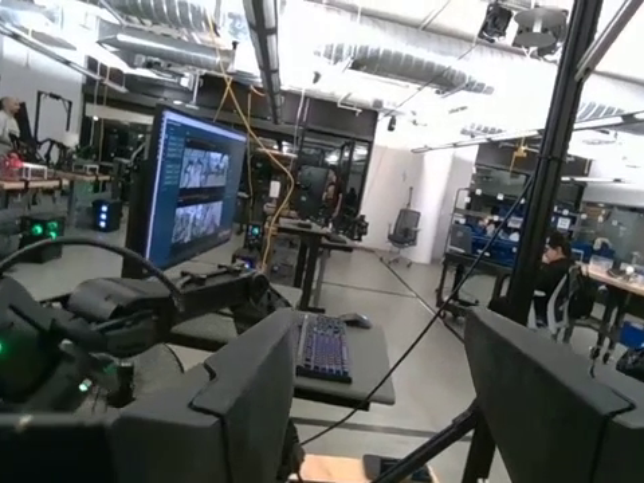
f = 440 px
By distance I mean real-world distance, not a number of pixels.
The estimated distance from point column 439, row 350 to point column 357, row 342 is 3.02 m.
The depth of point column 439, row 350 is 4.20 m.
In camera coordinates, point column 342, row 129 has a depth of 6.12 m.
Point column 446, row 134 has a depth from the camera of 6.15 m.
Seen from the camera, point column 138, row 85 lies at a depth of 6.06 m.
Behind point column 153, row 130, at a greater camera distance, sits point column 379, row 124, by 5.18 m.
